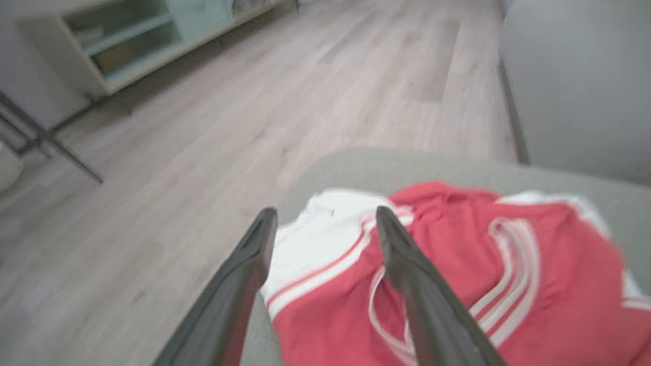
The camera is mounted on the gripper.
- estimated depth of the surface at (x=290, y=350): 6.2 inches
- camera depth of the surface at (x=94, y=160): 42.4 inches
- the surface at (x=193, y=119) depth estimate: 47.2 inches
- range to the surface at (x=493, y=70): 46.4 inches
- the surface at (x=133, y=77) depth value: 49.7 inches
